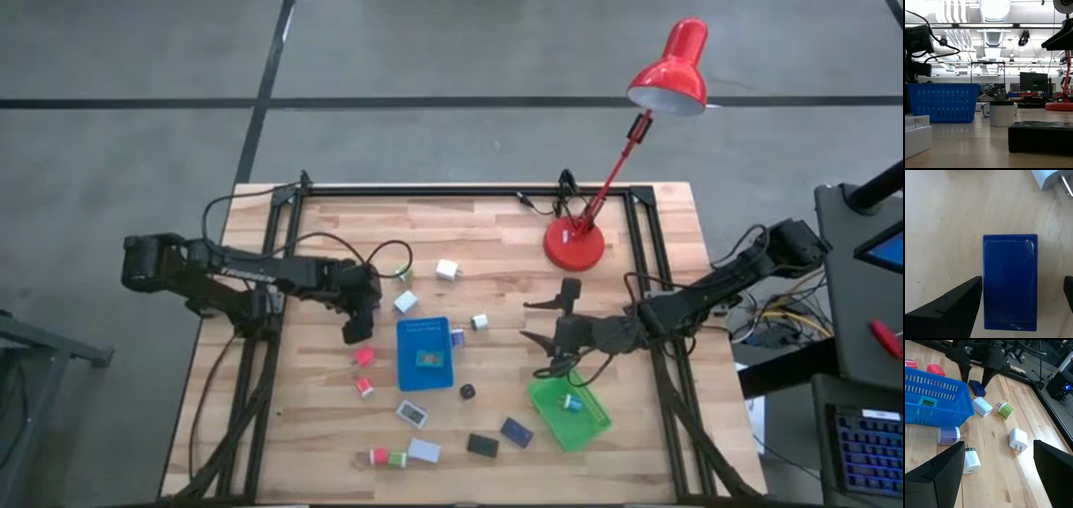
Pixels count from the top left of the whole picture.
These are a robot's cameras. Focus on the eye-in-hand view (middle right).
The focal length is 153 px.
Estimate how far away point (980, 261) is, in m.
0.112
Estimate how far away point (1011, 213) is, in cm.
10.7
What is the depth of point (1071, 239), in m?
0.107
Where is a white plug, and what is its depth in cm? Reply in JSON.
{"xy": [1053, 178], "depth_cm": 9.1}
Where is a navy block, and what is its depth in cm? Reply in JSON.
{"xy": [1010, 281], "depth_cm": 9.3}
